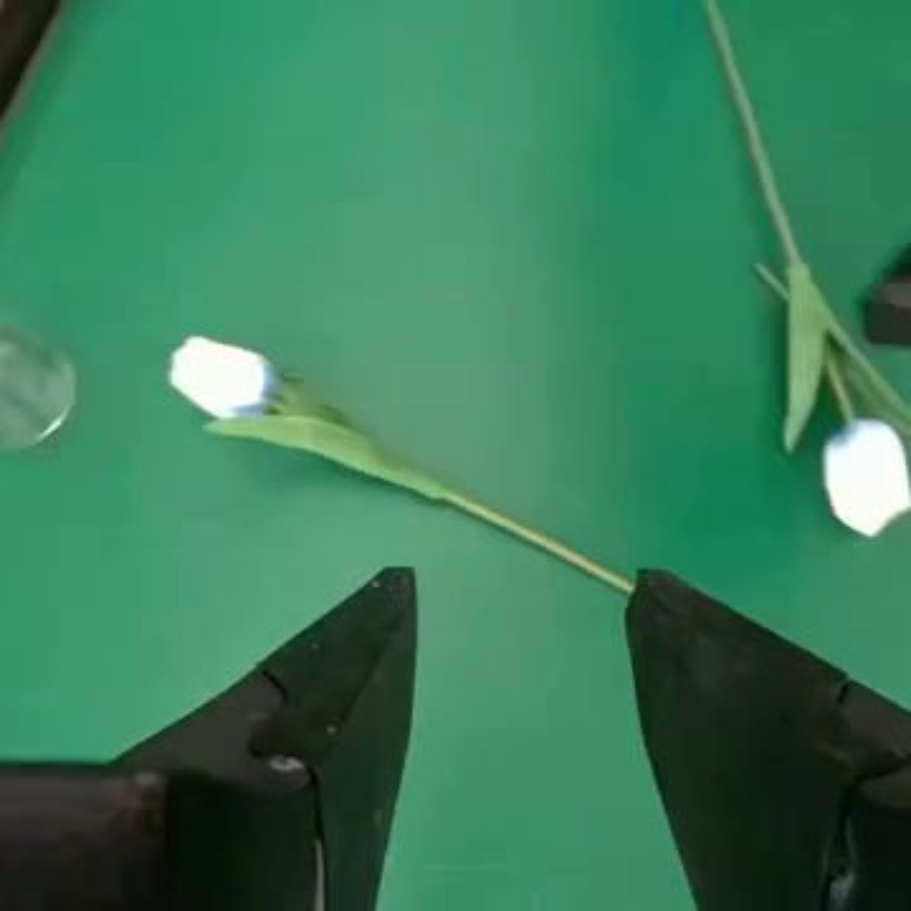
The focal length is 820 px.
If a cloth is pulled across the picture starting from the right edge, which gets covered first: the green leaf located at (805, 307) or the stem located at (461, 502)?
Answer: the green leaf
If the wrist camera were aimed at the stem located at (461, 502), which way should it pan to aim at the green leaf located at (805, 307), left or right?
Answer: right
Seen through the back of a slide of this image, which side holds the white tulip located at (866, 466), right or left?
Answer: left
